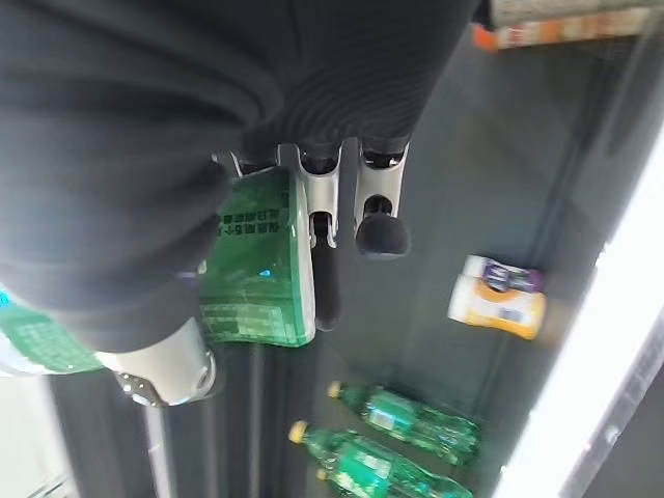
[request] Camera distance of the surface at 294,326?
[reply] 10 cm
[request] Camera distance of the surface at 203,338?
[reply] 9 cm
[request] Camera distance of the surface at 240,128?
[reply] 6 cm
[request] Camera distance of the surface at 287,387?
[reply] 70 cm
